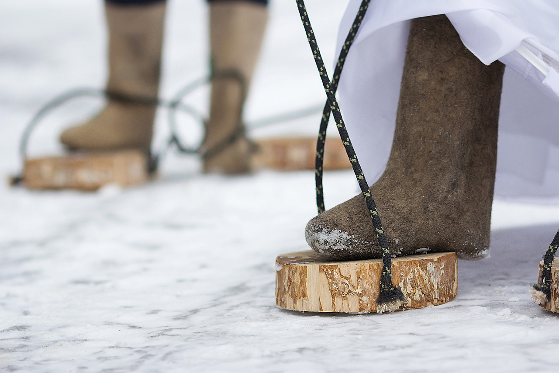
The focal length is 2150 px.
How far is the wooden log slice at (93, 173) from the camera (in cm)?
652.9
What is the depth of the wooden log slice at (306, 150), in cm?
693.7
